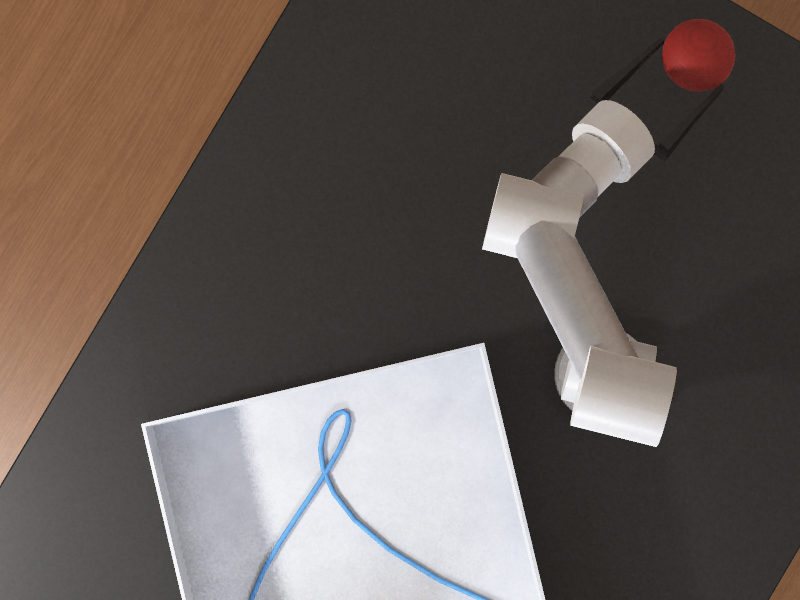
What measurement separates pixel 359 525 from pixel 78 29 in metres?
1.22

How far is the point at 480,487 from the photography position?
12.723 ft

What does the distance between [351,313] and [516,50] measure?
1.196 ft

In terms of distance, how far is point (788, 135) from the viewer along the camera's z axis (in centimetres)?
389.5

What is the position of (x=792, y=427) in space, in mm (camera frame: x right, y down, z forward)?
(459, 149, 3883)

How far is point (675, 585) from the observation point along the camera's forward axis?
3877mm

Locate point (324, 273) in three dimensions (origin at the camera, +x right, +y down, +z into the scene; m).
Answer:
(-0.088, -0.031, 3.889)

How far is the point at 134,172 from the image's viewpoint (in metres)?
4.80

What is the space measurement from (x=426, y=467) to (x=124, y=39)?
1172mm

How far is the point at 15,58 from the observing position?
15.767ft

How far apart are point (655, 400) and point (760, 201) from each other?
60.4cm

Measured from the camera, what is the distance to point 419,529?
12.718ft

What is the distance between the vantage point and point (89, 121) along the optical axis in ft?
15.76

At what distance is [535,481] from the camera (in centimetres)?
388.1

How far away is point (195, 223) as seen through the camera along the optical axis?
12.766 ft

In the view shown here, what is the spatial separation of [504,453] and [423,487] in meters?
0.10

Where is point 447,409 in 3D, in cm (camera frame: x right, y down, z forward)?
(5.6, 12.8, 388.1)

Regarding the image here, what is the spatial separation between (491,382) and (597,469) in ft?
0.66
